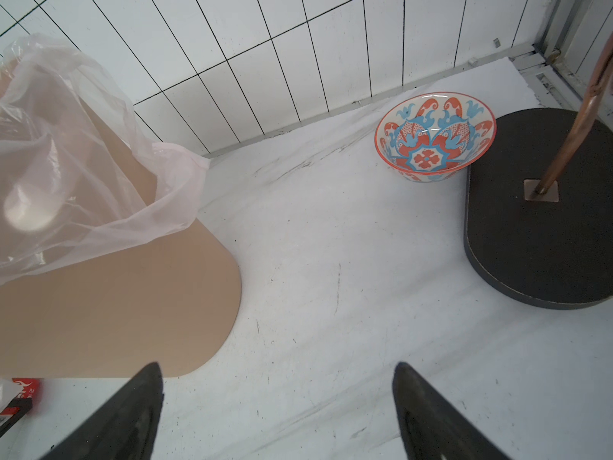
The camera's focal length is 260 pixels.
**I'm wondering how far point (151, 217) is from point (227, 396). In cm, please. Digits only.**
23.6

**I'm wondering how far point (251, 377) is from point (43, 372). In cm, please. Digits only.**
19.5

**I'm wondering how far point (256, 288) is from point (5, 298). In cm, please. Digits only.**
25.3

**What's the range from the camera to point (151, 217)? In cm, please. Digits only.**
15.8

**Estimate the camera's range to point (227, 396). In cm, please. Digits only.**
29.6

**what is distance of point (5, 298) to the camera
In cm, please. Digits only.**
12.2

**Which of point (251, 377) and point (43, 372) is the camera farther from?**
point (251, 377)

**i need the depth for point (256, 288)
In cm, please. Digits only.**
35.4

